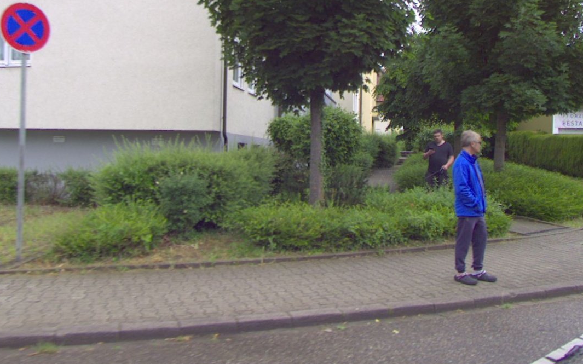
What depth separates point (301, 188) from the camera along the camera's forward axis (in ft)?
32.9

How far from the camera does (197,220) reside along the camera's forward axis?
7.64 meters

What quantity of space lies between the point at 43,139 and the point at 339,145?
7.24 m

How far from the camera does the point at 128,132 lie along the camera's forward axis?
12.5 metres

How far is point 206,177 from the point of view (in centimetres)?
813

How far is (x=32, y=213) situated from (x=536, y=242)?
9392mm

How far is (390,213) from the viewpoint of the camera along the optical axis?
863 cm

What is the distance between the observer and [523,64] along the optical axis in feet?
39.9

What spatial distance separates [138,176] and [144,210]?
0.78 meters

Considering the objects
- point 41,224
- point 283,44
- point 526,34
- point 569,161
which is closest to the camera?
point 283,44

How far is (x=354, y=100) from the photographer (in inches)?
1279

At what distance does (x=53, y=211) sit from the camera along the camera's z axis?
450 inches

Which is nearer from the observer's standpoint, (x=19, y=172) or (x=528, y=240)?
(x=528, y=240)

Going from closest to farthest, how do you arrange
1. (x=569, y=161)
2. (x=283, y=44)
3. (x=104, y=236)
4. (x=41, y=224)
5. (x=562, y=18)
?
(x=104, y=236) → (x=283, y=44) → (x=41, y=224) → (x=562, y=18) → (x=569, y=161)

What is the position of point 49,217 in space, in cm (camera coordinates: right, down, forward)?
(-435, 62, 949)

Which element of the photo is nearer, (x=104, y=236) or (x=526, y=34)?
(x=104, y=236)

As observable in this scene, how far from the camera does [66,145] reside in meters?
12.8

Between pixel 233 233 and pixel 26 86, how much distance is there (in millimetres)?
7325

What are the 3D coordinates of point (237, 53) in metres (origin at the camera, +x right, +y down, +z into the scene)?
(-0.95, -2.15, 9.29)

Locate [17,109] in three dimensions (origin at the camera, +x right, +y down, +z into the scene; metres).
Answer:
(-6.54, -1.65, 12.45)

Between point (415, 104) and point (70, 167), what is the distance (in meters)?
11.4

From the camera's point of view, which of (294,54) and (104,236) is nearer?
(104,236)

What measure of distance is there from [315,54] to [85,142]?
7066 millimetres
